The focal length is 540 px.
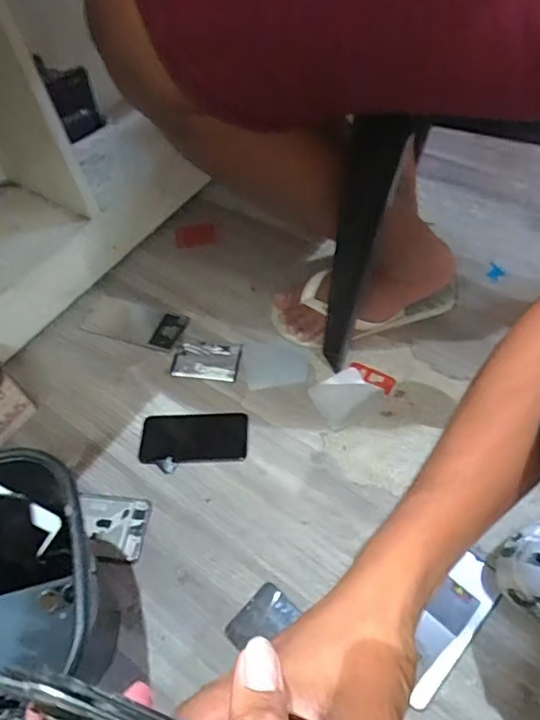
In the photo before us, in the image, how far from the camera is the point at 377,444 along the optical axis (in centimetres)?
67.2

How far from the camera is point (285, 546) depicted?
61.0 centimetres

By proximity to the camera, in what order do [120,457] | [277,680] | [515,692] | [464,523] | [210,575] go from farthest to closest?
[120,457]
[210,575]
[515,692]
[464,523]
[277,680]

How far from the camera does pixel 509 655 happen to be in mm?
526

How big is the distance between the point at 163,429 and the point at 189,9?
498mm

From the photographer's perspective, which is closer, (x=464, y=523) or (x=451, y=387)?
(x=464, y=523)

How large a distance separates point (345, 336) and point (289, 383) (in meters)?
0.11

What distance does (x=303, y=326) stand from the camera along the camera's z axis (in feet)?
2.51

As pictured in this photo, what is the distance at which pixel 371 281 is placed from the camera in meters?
0.70

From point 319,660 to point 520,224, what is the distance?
0.82m

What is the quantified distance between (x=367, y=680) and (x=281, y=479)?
16.01 inches

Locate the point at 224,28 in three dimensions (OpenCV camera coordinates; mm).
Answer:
(-30, -218, 355)

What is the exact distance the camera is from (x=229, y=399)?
73.4 cm

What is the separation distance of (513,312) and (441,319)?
0.10 m

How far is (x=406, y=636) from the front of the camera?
0.28 metres

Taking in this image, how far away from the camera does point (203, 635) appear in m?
0.56

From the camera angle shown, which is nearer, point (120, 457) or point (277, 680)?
point (277, 680)

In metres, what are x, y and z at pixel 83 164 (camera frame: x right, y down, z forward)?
(-0.280, -0.292, 0.806)

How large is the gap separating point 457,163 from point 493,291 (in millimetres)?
288

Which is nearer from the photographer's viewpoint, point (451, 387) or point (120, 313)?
point (451, 387)

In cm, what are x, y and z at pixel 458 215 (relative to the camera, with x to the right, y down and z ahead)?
(31.6, -24.3, 90.4)

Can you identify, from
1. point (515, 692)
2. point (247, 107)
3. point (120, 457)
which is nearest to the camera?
point (247, 107)

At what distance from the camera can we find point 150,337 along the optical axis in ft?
2.65
